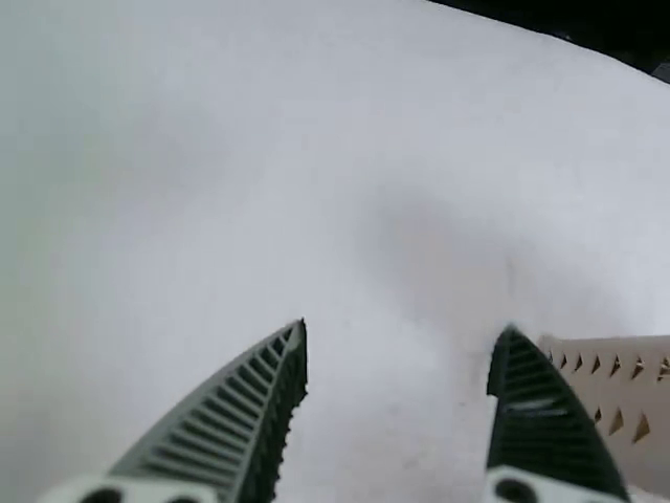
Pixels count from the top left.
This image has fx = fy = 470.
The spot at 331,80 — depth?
~350 millimetres
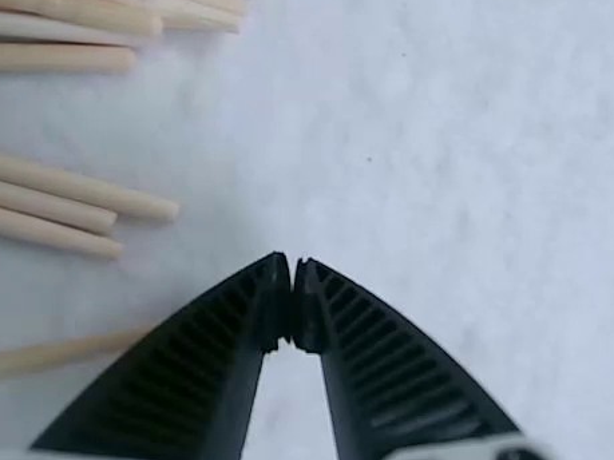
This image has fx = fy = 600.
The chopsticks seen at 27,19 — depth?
~146 millimetres
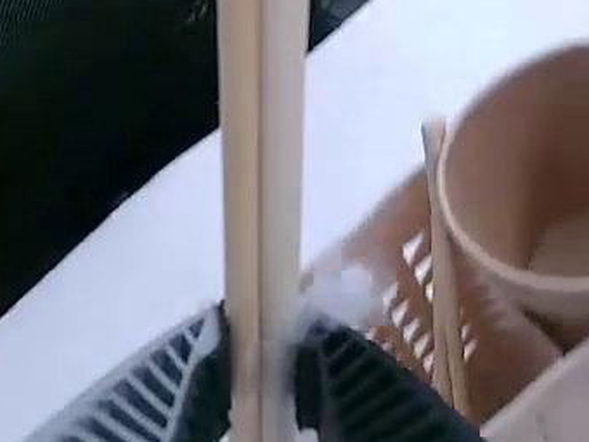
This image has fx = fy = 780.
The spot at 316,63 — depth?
~502 millimetres
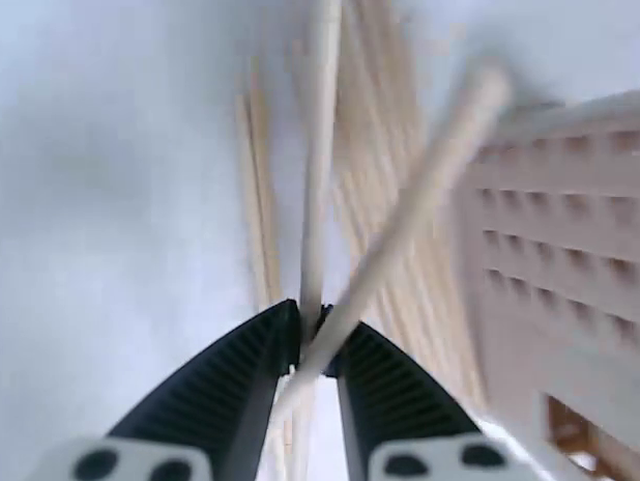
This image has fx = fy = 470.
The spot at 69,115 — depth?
~170 millimetres
